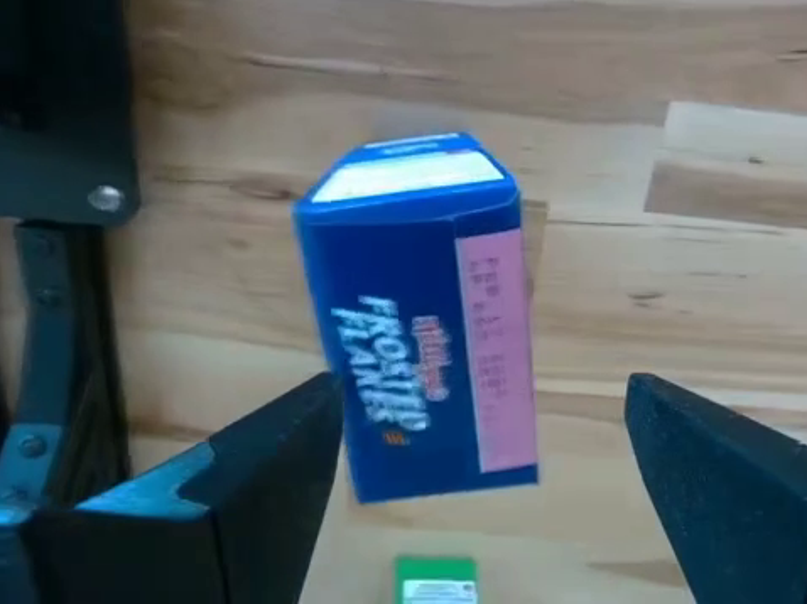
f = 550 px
Input: How far do the arm's fingertips sit from the blue cereal box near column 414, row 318, in centimeters?
Output: 2.4 centimetres
